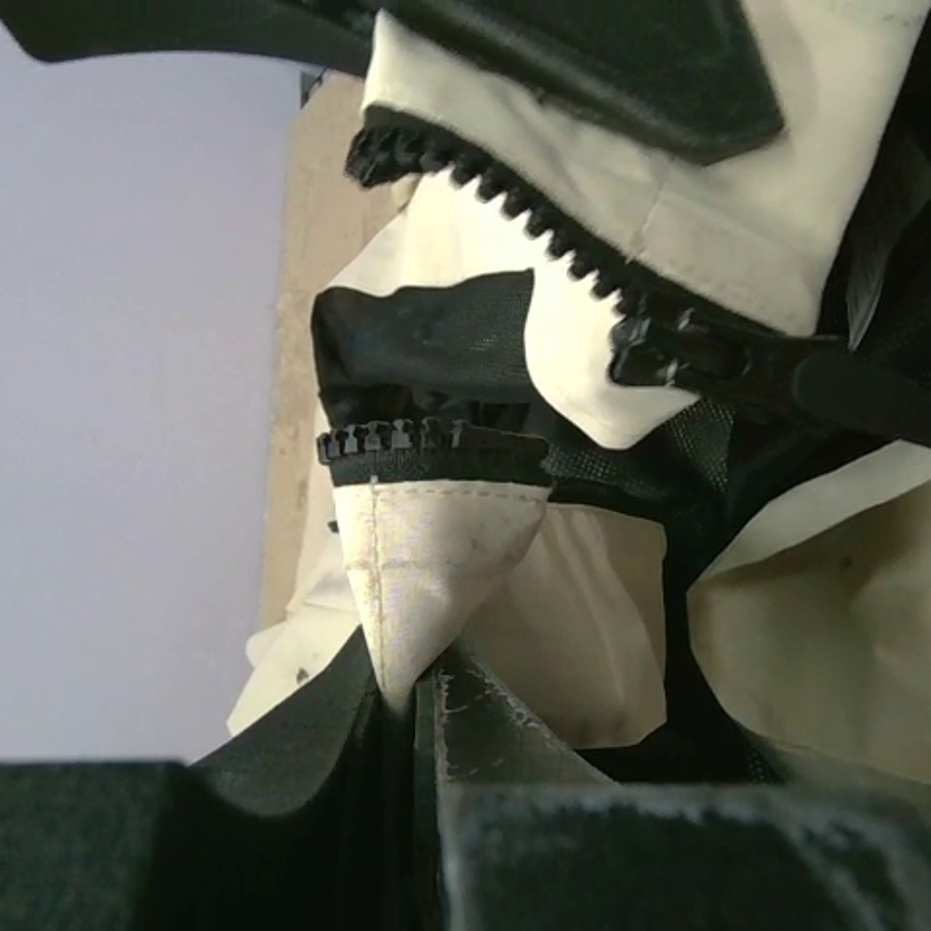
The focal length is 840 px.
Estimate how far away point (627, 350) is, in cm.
10.6
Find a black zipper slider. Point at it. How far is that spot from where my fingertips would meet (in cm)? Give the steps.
Where the fingertips would meet: pixel (418, 607), depth ≈ 14.8 cm
Black zipper slider: pixel (681, 348), depth ≈ 10.6 cm
Ahead = object depth - fingertip depth = 10.6 - 14.8 = -4.2 cm
Right of the fingertips ≈ 3.5 cm
Down from the fingertips ≈ -4.0 cm
Distance = √(ahead² + right² + down²) = √((-4.2)² + 3.5² + (-4.0)²) = 6.8 cm
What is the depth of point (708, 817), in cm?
3.2
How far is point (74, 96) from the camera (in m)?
0.721
